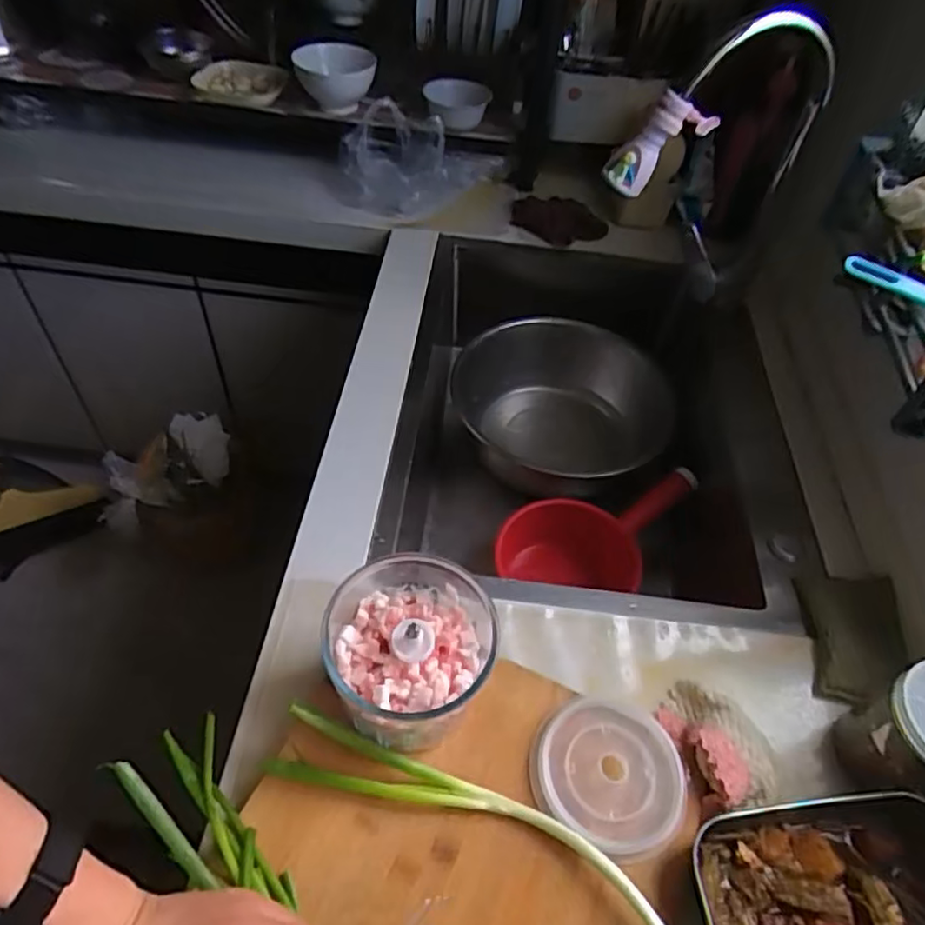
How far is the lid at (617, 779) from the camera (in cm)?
48.4
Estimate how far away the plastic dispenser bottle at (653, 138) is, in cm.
68.1
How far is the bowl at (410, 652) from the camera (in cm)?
47.5
